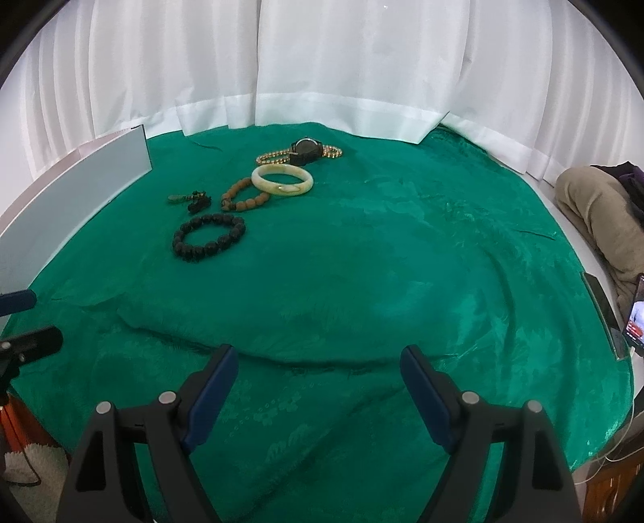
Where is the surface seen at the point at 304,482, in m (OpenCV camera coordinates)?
(-0.007, 0.105, 0.092)

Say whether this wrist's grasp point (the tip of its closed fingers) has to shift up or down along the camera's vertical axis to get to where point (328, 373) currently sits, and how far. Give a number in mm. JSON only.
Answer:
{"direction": "down", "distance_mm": 20}

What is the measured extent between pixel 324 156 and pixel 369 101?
21.3cm

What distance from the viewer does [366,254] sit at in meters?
0.207

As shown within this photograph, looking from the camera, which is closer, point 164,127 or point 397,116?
point 397,116

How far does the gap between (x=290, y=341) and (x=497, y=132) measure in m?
0.751

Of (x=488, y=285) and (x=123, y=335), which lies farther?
(x=488, y=285)

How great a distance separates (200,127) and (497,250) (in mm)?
691

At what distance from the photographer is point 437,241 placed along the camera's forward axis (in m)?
0.224

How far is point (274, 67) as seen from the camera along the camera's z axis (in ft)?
1.327

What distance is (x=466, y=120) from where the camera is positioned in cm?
47.1

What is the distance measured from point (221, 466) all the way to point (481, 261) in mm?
268

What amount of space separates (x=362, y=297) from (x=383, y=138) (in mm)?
446

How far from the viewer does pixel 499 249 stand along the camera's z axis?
0.220m

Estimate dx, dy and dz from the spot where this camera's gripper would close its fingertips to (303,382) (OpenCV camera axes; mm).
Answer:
(-10, 25, 3)

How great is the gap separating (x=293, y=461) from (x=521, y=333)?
191mm

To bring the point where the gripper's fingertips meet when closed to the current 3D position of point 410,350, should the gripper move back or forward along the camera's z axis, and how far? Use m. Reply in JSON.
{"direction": "back", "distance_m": 0.031}

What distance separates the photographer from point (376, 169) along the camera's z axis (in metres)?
0.318

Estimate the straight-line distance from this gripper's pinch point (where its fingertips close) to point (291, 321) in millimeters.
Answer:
37

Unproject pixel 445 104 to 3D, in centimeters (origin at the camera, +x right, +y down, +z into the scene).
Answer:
(28.5, -38.6, 40.0)

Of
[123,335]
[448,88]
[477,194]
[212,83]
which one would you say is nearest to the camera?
[123,335]

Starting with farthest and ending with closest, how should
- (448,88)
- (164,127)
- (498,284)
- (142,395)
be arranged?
(164,127) → (448,88) → (498,284) → (142,395)

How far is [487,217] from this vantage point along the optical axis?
10.40 inches

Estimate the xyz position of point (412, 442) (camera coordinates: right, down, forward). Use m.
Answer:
(0.052, 0.093, 0.107)

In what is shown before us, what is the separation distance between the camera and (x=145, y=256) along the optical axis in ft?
0.657

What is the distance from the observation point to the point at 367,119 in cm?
44.4

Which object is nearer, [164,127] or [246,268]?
[246,268]
